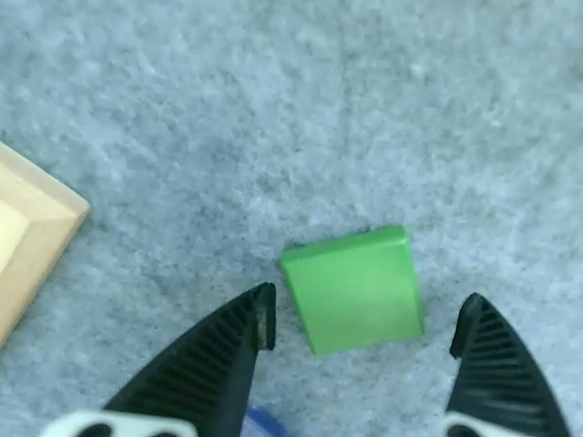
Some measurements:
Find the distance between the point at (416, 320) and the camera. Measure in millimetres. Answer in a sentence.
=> Relative to the camera, the point at (416, 320) sits at a depth of 120 mm.
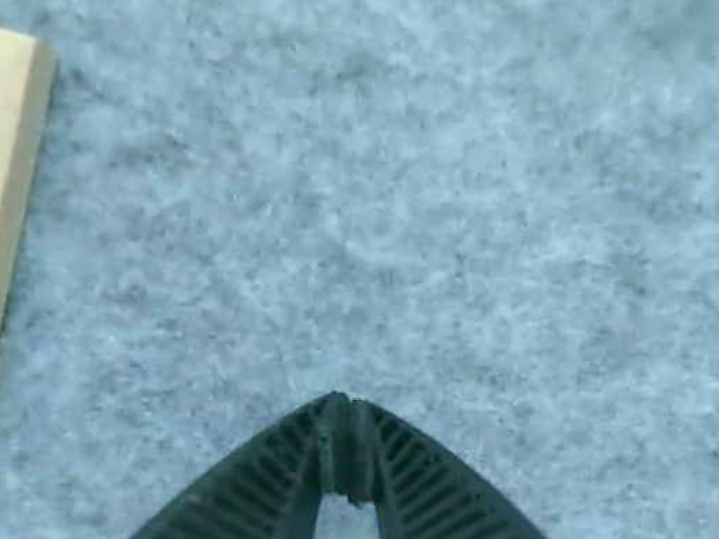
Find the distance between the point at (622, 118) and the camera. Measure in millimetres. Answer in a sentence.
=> Relative to the camera, the point at (622, 118) sits at a depth of 130 mm.
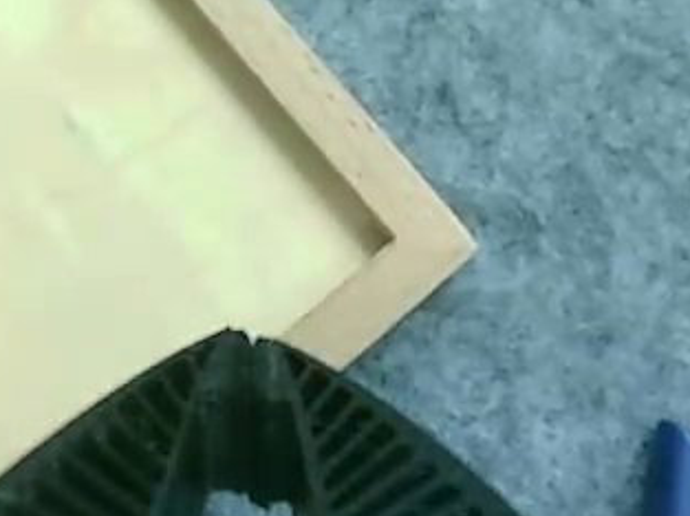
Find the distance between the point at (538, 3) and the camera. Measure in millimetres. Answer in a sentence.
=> Relative to the camera, the point at (538, 3) sits at a depth of 168 mm.
